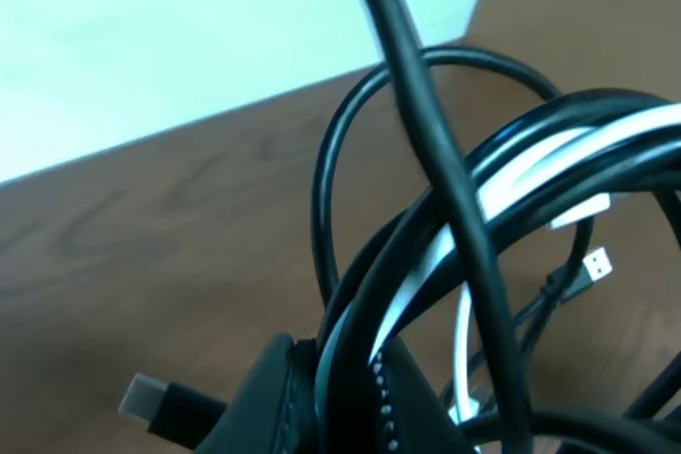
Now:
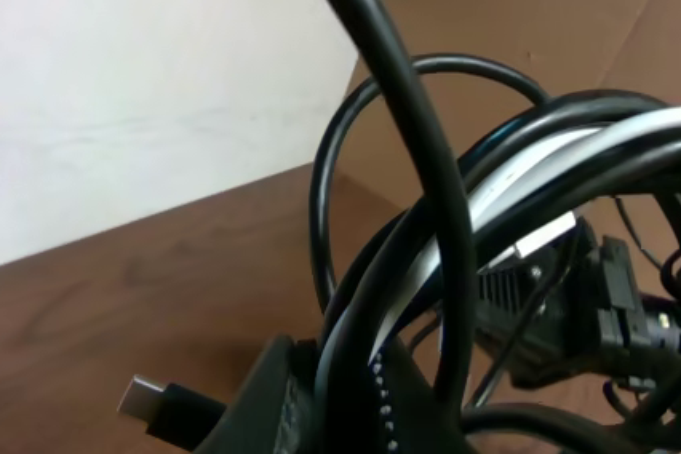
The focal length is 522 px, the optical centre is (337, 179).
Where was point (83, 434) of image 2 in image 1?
[227, 291]
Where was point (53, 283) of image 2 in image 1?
[196, 154]
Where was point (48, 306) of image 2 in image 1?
[192, 174]
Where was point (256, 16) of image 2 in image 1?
out of view
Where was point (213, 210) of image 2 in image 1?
[346, 89]
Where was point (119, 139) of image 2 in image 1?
[250, 9]
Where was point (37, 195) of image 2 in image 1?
[176, 67]
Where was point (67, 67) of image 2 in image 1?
out of view
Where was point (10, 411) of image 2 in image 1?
[163, 265]
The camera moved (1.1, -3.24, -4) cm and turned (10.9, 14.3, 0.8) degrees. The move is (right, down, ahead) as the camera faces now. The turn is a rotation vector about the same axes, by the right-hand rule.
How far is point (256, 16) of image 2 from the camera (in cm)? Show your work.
Same point in image 1: out of view, so can't triangulate
Depth ~ 71.2 cm
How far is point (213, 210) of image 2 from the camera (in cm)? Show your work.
Same point in image 1: (346, 89)
Lens distortion: small
Without the rotation = (346, 89) rotated by (-10.9, -14.3, -0.8) degrees = (213, 189)
Shift in y = 189 - 210 = -21 px
Pixels from centre = 189 - 179 = 10 px
Depth = (focal length * move down - pixels from centre * move ahead) / shift = (522 * (-3.24) - 10 * (-4)) / (-21) = (-1691.28 - (-40)) / (-21) = -1651.28 / (-21) = 78.6 cm
